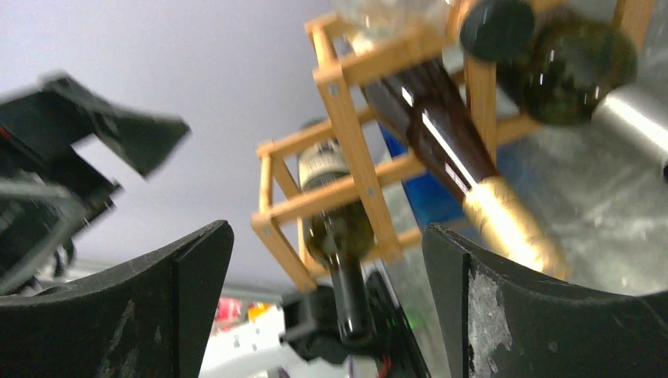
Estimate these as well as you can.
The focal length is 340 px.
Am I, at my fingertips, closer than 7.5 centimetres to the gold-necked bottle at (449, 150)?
No
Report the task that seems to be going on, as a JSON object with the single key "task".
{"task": "handling bottles at a wooden rack, either taking one out or putting one in"}
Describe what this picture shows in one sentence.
A tilted wrist-camera view shows two dark gripper fingers in front of a light wooden rack holding several bottles, including a dark one with a gold neck, with a grey surface around it.
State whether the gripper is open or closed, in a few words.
The gripper is open.
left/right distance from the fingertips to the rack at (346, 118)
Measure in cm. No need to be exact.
Right: 1 centimetre
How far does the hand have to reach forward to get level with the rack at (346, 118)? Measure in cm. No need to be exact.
~12 centimetres
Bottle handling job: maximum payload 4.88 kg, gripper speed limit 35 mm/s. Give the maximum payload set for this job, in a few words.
4.88 kg
